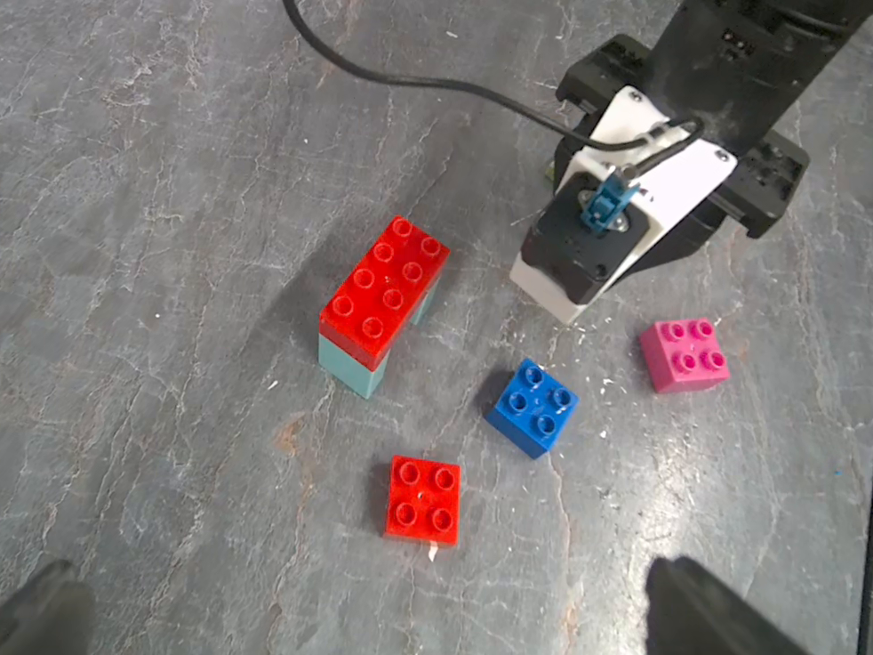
| fingertips to the pink brick near (x=684, y=349) | 27.6 centimeters |
| the blue brick near (x=529, y=416) from gripper fingertips | 21.3 centimeters |
